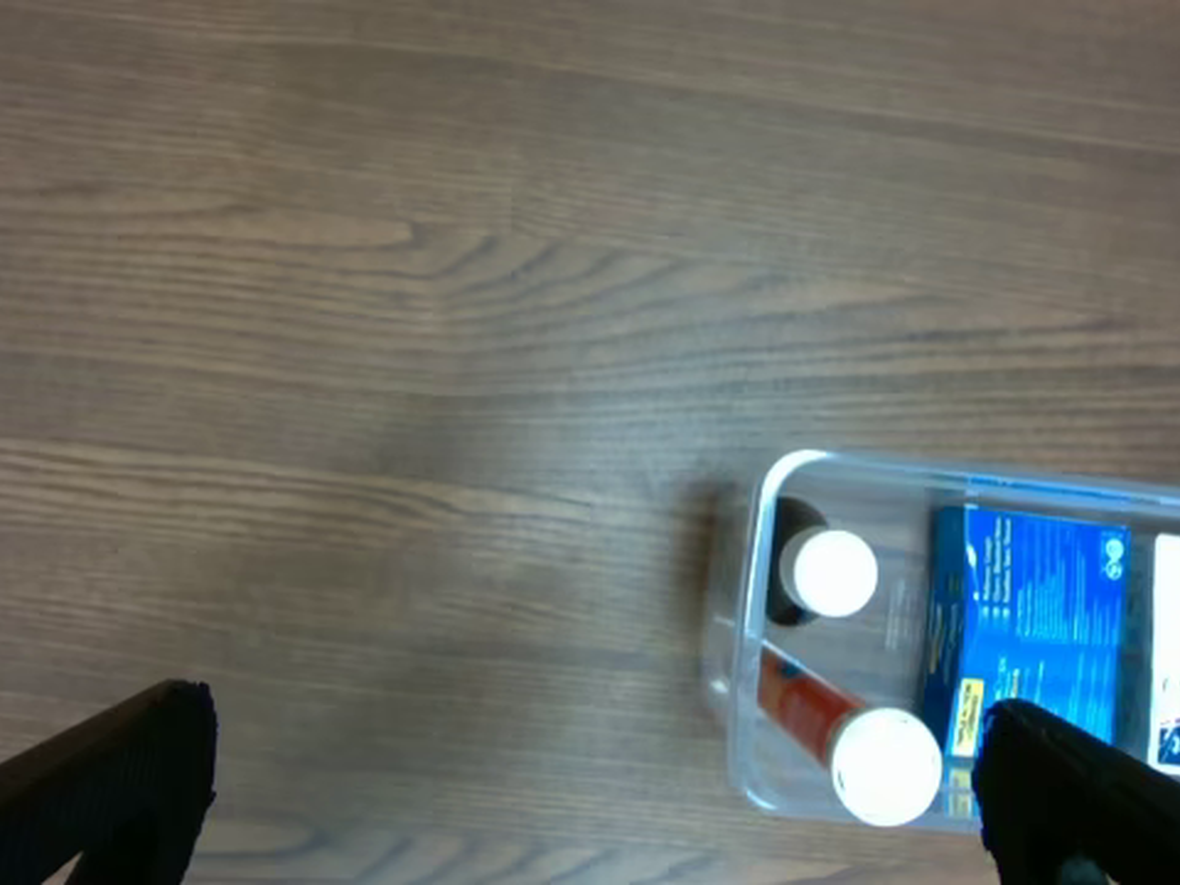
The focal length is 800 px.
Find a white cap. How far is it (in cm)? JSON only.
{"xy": [888, 748], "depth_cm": 23.9}
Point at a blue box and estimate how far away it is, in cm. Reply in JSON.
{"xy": [1028, 569], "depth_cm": 36.0}
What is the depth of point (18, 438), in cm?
35.6
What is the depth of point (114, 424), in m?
0.360
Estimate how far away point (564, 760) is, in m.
0.368
